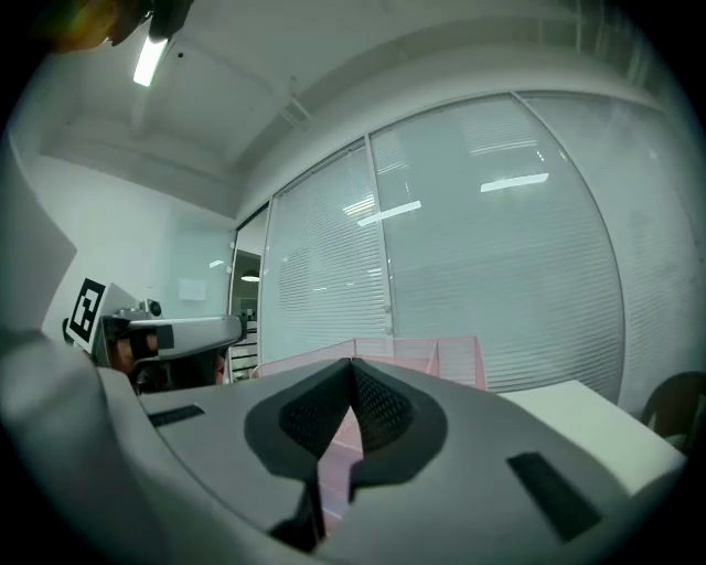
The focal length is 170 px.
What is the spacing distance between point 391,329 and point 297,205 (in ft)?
3.719

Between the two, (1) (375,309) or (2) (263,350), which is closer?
(1) (375,309)

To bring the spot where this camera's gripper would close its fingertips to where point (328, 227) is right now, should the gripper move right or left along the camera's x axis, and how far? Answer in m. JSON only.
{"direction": "left", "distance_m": 0.157}

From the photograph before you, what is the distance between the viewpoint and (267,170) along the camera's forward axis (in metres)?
1.624

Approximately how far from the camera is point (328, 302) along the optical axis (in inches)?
35.35

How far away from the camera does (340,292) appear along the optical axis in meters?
0.867

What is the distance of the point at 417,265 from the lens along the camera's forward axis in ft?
2.236

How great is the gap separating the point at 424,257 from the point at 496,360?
19.59 inches

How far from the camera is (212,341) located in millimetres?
106

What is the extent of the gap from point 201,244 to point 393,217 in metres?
2.065

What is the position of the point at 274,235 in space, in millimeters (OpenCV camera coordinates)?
(-687, -372, 1309)

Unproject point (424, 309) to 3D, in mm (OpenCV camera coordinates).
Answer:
(283, 123, 642)

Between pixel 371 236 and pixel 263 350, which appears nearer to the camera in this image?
pixel 371 236

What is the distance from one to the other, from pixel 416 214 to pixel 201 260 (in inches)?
84.25

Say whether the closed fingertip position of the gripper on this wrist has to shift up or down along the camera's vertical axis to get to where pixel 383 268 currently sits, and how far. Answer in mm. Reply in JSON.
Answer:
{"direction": "up", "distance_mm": 102}

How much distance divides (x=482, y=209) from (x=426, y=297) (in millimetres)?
442

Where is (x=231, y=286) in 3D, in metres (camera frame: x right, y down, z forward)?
(-1.518, 0.087, 1.764)

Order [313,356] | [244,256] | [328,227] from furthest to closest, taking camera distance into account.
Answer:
[244,256] > [328,227] > [313,356]

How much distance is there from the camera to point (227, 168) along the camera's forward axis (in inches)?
71.30

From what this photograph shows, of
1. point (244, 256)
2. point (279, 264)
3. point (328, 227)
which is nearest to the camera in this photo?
point (328, 227)

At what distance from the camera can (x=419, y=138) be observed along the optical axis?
2.408ft

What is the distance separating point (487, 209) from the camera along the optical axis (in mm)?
545

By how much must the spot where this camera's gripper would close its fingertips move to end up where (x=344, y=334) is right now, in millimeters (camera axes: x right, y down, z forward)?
(-44, 227, 704)

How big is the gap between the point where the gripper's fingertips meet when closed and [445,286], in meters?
0.623

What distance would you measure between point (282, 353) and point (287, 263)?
63.4cm

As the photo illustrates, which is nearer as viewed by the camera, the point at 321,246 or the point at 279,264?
the point at 321,246

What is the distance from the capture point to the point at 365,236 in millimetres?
841
